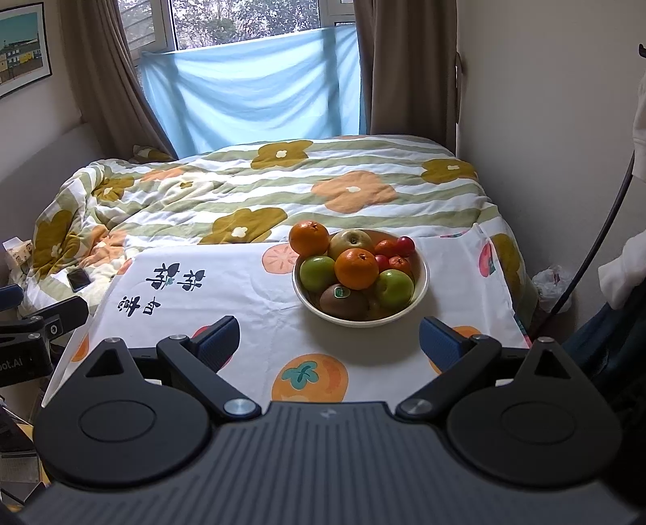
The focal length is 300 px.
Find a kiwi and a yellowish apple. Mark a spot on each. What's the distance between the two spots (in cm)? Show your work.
Kiwi: pixel (343, 301), depth ≈ 38.6 cm
Yellowish apple: pixel (351, 242), depth ≈ 44.3 cm
Offset in the image plane ≈ 7.8 cm
Depth offset = 44.3 - 38.6 = 5.7 cm
Distance = sqrt(offset in the image plane^2 + depth offset^2) = sqrt(7.8^2 + 5.7^2) = 9.7 cm
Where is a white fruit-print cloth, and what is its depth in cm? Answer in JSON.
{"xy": [250, 307], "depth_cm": 44.0}
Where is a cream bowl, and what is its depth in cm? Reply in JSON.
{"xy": [420, 293], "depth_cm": 39.8}
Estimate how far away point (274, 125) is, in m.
1.647
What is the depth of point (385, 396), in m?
0.318
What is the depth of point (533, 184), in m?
0.859
